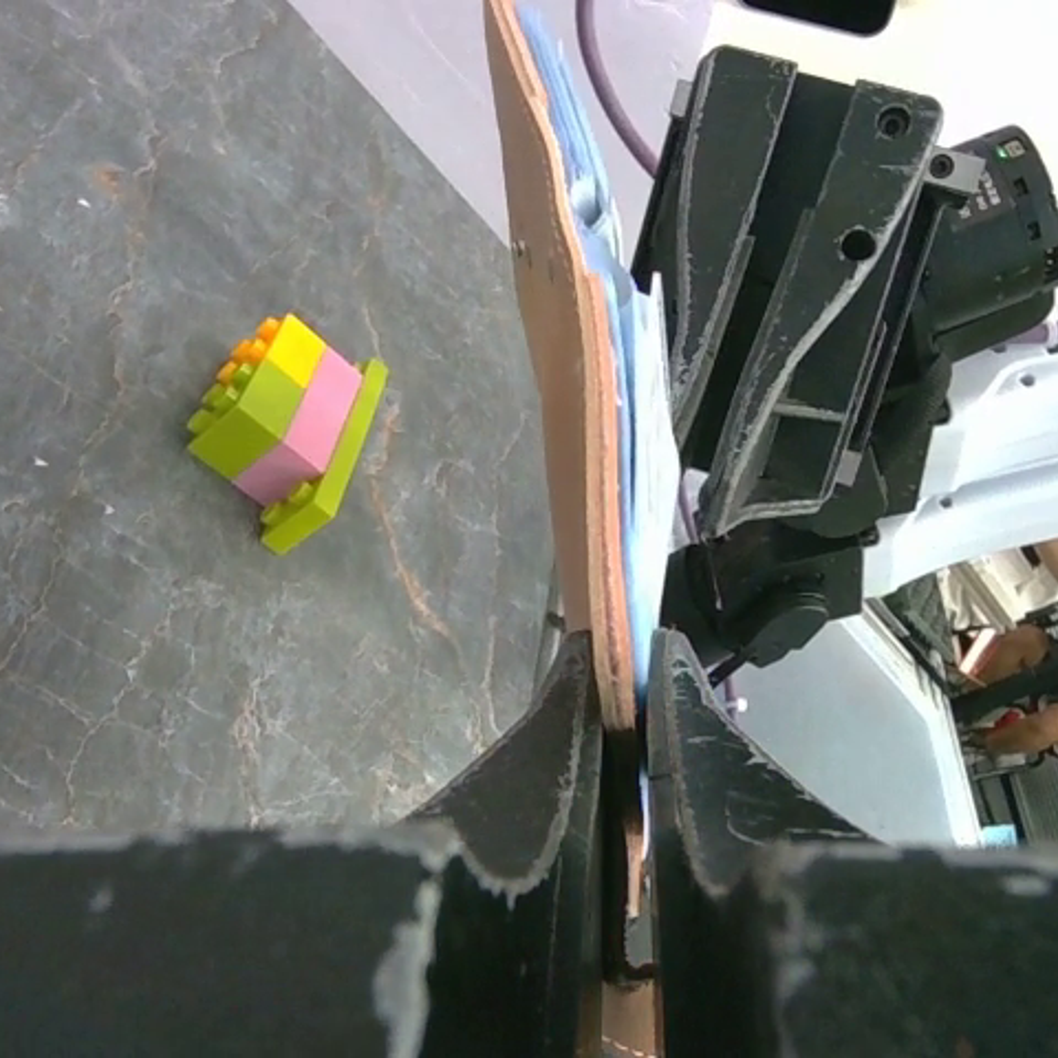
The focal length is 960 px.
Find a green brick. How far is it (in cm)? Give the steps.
Position in the image: (245, 413)
Edges: (200, 460), (286, 374)
Size in pixels = sqrt((286 - 200)**2 + (460 - 374)**2) = 122 px
Real size ~ 4.3 cm
Depth = focal length * real size / size in pixels = 960 * 4.3 / 122 = 33.8 cm
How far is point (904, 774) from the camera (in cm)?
81.7
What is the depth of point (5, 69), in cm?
35.3
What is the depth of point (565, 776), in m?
0.089
